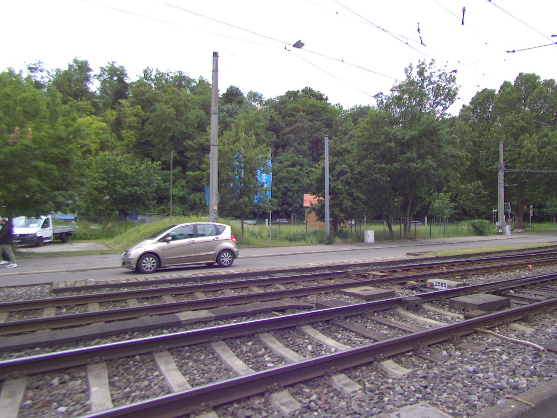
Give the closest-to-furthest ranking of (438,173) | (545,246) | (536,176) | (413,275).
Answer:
(413,275) → (545,246) → (438,173) → (536,176)

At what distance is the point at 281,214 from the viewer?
65432mm

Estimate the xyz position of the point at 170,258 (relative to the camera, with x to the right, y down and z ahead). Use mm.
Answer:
(-3444, 1536, 11070)

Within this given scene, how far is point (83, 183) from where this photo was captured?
17.4m

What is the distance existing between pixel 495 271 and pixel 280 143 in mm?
71516

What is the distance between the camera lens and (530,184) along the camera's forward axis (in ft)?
148

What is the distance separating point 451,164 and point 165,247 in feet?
74.4

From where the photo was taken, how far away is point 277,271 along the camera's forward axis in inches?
368

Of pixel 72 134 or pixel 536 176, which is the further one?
pixel 536 176

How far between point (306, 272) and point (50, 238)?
95.8 ft

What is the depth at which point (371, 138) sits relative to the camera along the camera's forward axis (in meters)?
26.3

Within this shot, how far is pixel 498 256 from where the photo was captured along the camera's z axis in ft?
44.4

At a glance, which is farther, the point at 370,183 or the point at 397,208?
the point at 397,208

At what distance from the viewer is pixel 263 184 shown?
23.7m

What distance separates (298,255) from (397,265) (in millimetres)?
5181

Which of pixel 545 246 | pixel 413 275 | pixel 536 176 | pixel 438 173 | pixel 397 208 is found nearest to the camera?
pixel 413 275

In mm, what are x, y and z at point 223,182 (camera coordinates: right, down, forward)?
(-3509, -1631, 22240)

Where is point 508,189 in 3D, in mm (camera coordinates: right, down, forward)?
(36243, -2965, 52932)

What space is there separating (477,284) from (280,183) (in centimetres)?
5570

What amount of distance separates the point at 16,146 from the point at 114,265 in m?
6.57

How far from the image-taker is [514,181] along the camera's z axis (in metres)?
47.1

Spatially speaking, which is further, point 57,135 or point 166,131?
point 166,131

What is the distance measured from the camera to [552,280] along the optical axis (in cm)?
833
